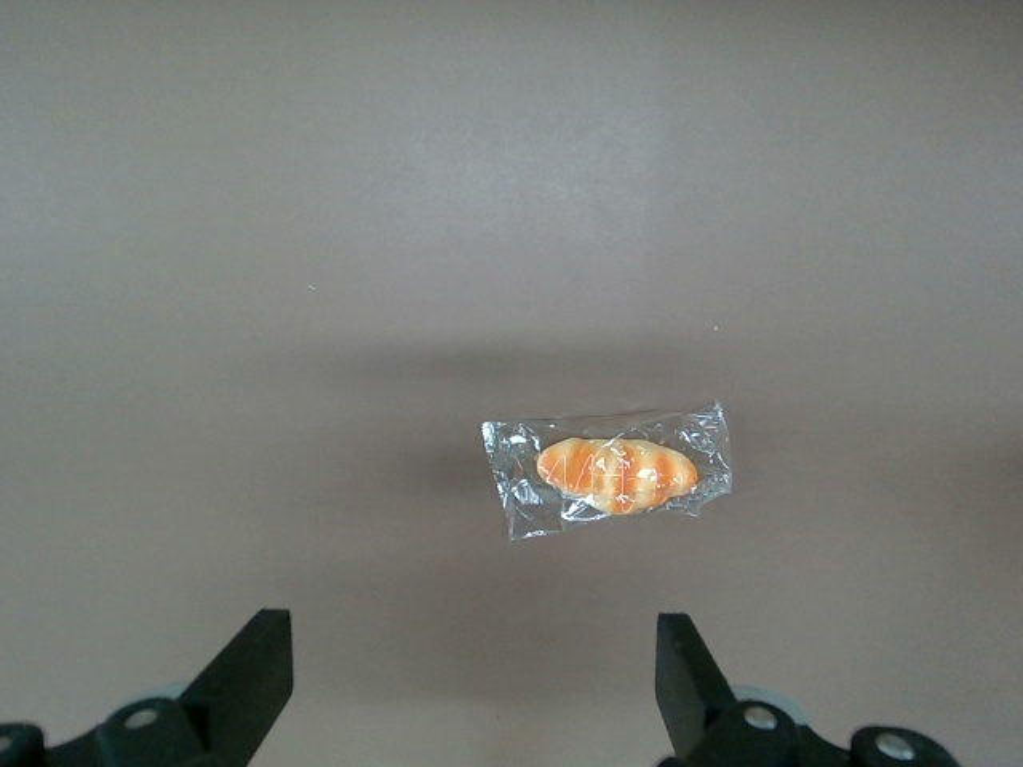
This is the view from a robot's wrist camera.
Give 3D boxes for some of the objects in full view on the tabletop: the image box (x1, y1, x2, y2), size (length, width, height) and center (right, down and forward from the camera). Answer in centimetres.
1. plastic wrapped bread: [483, 403, 732, 540], [20.2, 10.0, 3.9], [8.4, 7.3, 51.8] cm

